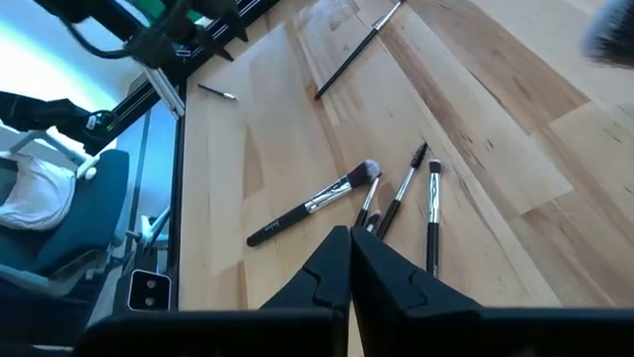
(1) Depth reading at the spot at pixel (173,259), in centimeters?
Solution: 38.9 centimetres
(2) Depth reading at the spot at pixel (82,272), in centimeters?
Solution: 132.5 centimetres
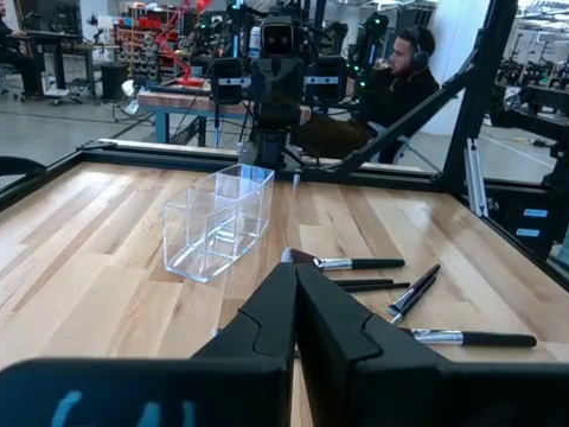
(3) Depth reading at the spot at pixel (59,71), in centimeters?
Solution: 471.8 centimetres
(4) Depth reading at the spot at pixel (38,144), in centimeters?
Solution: 353.9 centimetres
